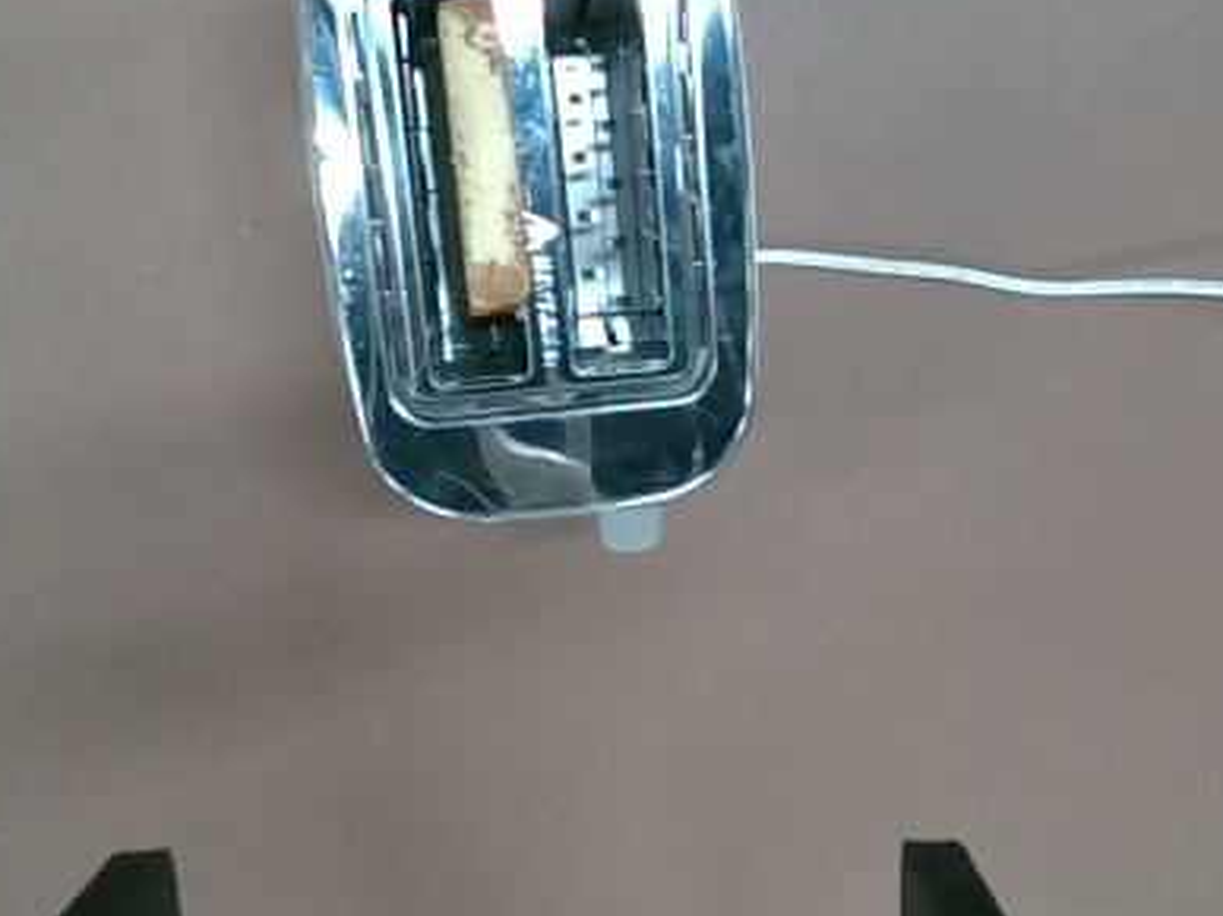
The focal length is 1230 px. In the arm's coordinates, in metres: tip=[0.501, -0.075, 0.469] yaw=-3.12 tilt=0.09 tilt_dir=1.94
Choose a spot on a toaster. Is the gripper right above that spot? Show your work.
Toaster: pixel (526, 434)
Where the gripper would land: (562, 428)
Gap right in the image ≈ -0.013 m
Gap up in the image ≈ -0.002 m
Image right, in the arm's axes = (cos(yaw), sin(yaw)) = (cos(-3.12), sin(-3.12)) = (-1.000, -0.022)
Image up, in the arm's axes = (-sin(yaw), cos(yaw)) = (0.022, -1.000)
Move = gap right × image right + gap up × image up = -0.013 × (-1.000, -0.022) + (-0.002) × (0.022, -1.000) = (0.013, 0.002) m
New position = tip + move = (0.501, -0.075) + (0.013, 0.002) = (0.514, -0.073) m
Distance to move = √(0.013² + 0.002²) = 0.013 m
Lined up (within 0.02 m)? 0.013 < 0.02, so yes
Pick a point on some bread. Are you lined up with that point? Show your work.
Bread: pixel (488, 156)
Where the gripper would land: (562, 428)
Gap right in the image ≈ -0.023 m
Gap up in the image ≈ 0.099 m
Image right, in the arm's axes = (cos(yaw), sin(yaw)) = (cos(-3.12), sin(-3.12)) = (-1.000, -0.022)
Image up, in the arm's axes = (-sin(yaw), cos(yaw)) = (0.022, -1.000)
Move = gap right × image right + gap up × image up = -0.023 × (-1.000, -0.022) + 0.099 × (0.022, -1.000) = (0.025, -0.098) m
New position = tip + move = (0.501, -0.075) + (0.025, -0.098) = (0.526, -0.173) m
Distance to move = √(0.025² + (-0.098)²) = 0.101 m
Lined up (within 0.02 m)? 0.101 ≥ 0.02, so no
